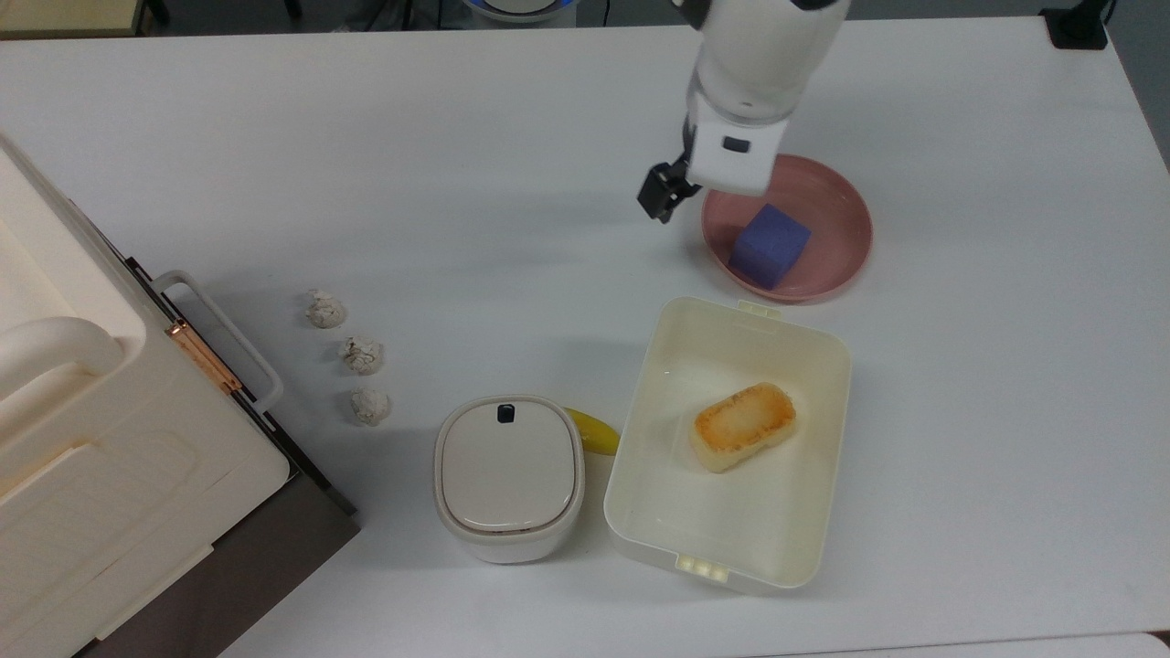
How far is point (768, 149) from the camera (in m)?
0.638
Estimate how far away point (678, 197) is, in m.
0.778
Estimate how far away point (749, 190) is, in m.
0.643
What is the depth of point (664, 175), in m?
0.736
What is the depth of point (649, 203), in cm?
77.9
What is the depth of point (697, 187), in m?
0.769
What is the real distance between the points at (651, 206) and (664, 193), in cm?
3.6
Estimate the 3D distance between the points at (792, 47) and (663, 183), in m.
0.211
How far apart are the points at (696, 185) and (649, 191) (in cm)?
4.5
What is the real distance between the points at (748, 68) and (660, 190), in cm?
18.6
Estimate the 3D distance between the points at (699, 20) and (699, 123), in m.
0.076
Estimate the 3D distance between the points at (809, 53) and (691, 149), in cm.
12.2
